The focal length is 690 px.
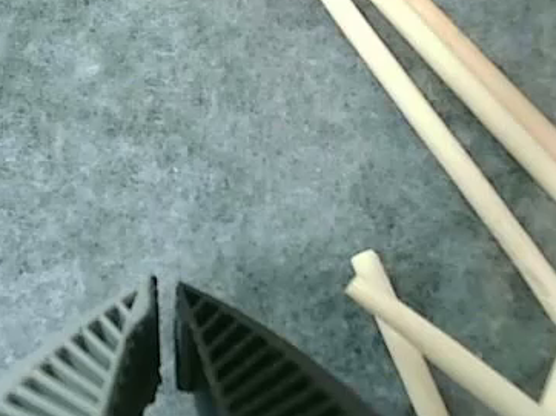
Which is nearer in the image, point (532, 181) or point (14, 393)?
point (14, 393)

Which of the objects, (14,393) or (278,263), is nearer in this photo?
(14,393)

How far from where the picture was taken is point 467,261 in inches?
5.85

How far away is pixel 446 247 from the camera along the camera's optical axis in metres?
0.149

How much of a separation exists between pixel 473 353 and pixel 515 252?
0.022m

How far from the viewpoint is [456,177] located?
147 millimetres

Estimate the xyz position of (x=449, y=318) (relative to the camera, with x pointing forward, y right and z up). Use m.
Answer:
(0.147, 0.035, -0.023)

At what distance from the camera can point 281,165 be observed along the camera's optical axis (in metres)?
0.153

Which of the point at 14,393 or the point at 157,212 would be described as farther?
the point at 157,212

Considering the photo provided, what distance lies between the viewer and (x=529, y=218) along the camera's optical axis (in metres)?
0.148

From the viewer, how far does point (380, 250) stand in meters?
0.149

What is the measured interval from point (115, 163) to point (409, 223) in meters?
0.066

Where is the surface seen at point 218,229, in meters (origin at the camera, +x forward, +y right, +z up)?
(0.151, -0.013, -0.005)

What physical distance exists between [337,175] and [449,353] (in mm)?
43

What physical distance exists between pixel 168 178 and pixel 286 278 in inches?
1.35

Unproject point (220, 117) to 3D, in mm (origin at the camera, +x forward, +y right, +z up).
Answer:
(154, -13, 20)

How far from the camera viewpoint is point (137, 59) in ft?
0.512

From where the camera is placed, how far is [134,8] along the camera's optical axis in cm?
15.8

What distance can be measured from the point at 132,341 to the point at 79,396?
0.015 metres

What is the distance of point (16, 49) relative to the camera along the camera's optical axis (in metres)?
0.157
